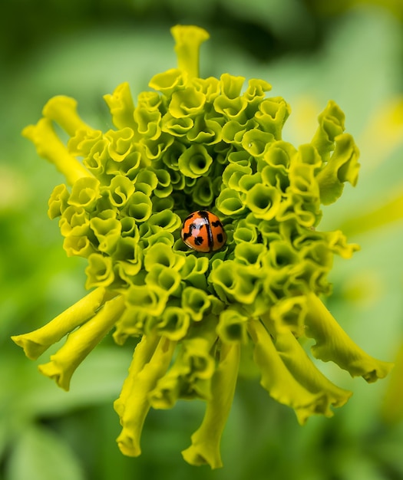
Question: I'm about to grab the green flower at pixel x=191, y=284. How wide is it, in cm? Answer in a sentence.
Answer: The green flower at pixel x=191, y=284 measures 4.2 cm across.

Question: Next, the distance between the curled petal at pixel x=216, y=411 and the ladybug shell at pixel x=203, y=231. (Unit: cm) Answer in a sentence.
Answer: The ladybug shell at pixel x=203, y=231 lies at a distance from the curled petal at pixel x=216, y=411 of about 2.0 cm.

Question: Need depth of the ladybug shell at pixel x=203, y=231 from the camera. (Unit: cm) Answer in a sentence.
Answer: Measured from the camera, the ladybug shell at pixel x=203, y=231 is 11.4 cm away.

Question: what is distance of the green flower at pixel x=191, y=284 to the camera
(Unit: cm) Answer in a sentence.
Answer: In camera coordinates, the green flower at pixel x=191, y=284 has a depth of 11.5 cm.

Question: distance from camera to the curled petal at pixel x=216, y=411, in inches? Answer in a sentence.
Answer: In this image, the depth of the curled petal at pixel x=216, y=411 is roughly 4.5 in.

